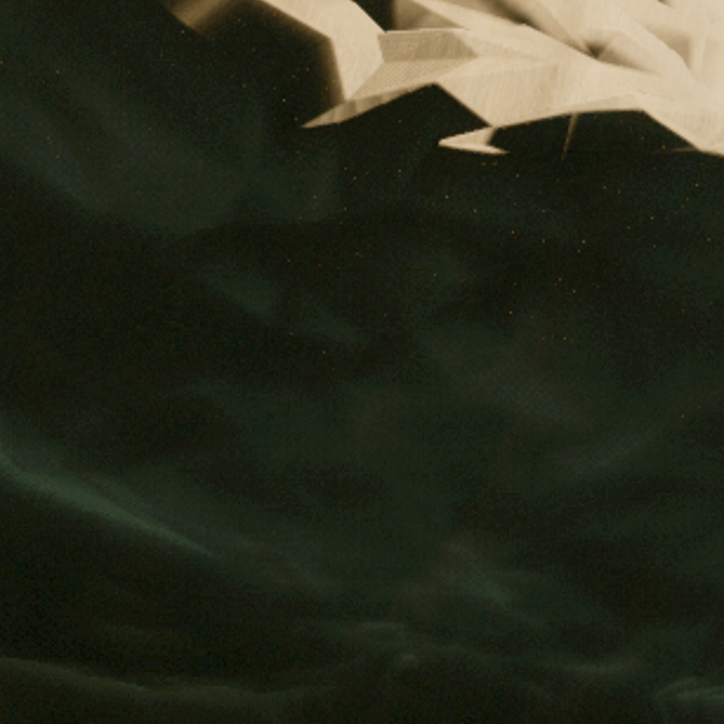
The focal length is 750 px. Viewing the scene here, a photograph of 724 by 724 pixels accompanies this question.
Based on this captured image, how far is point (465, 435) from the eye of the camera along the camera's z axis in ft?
19.7

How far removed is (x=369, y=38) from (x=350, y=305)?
1.70 m

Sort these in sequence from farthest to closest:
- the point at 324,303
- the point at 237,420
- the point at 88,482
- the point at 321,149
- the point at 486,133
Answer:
the point at 88,482
the point at 237,420
the point at 324,303
the point at 321,149
the point at 486,133

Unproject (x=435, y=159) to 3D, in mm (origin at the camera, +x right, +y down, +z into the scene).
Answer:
(433, -1196, 4375)

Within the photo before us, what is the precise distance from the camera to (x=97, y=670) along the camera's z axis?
1003 cm

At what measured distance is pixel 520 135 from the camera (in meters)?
4.28

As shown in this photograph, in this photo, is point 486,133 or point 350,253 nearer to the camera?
point 486,133

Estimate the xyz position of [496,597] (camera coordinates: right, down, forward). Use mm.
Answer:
(1497, 2591, 8417)

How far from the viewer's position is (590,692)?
28.2 feet

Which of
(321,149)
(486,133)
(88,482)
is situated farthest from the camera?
(88,482)

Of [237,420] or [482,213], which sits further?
[237,420]

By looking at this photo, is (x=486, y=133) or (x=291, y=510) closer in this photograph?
(x=486, y=133)

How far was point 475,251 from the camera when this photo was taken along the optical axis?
460 centimetres

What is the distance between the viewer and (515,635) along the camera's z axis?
8571mm

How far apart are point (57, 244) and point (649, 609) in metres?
5.93

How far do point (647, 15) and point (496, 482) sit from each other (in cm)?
499

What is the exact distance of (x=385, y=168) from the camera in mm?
4597

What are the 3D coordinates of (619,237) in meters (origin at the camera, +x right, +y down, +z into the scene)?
(1.51, -0.74, 4.38)

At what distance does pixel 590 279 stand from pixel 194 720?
12364 mm

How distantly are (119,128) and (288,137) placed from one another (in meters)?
1.12

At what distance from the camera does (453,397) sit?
18.7ft

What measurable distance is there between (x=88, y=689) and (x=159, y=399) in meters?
9.13

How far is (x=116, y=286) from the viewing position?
5.38 meters
